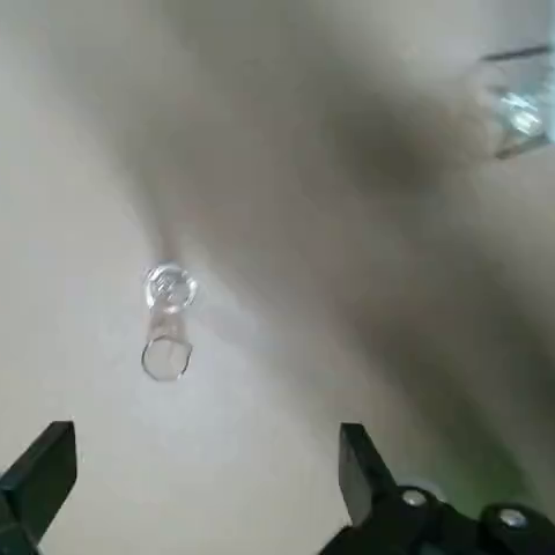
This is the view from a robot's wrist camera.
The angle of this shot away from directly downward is 16°.
